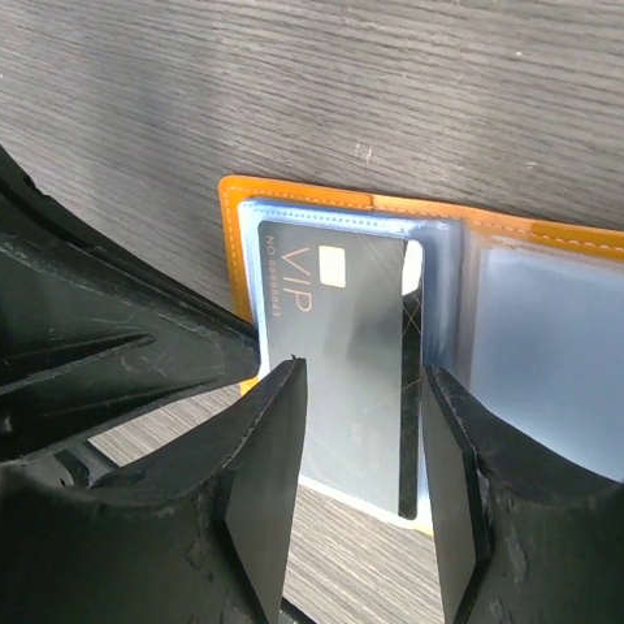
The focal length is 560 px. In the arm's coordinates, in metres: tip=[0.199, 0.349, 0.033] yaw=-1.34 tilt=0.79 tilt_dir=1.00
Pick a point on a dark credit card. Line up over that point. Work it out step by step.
Dark credit card: pixel (349, 324)
Spot straight below the gripper: (376, 366)
Offset right in the picture ≈ -0.009 m
Offset up in the picture ≈ 0.010 m
Picture right, in the arm's axes = (cos(yaw), sin(yaw)) = (cos(-1.34), sin(-1.34)) = (0.229, -0.973)
Picture up, in the arm's axes = (-sin(yaw), cos(yaw)) = (0.973, 0.229)
Move = offset right × picture right + offset up × picture up = -0.009 × (0.229, -0.973) + 0.010 × (0.973, 0.229) = (0.008, 0.011) m
Goal = tip + move = (0.199, 0.349) + (0.008, 0.011) = (0.207, 0.360) m
Distance to move = √(0.008² + 0.011²) = 0.014 m
Lined up before moving (within 0.02 m)? 0.014 < 0.02, so yes
